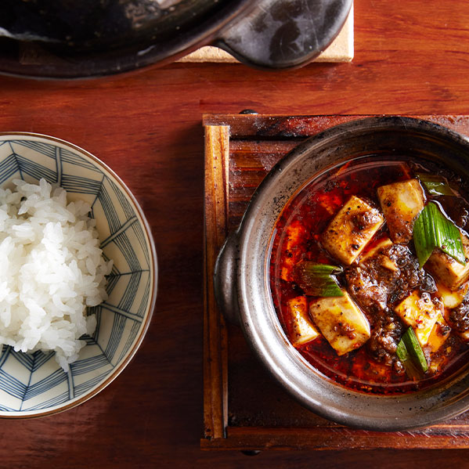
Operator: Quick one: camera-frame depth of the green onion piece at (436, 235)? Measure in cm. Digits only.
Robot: 32.9
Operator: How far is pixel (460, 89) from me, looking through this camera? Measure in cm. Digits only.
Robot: 36.7
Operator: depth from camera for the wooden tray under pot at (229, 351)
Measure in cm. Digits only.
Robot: 34.6
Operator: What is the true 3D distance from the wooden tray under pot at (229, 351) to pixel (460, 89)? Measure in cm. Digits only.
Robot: 16.6
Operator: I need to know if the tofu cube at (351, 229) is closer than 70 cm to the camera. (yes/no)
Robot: yes
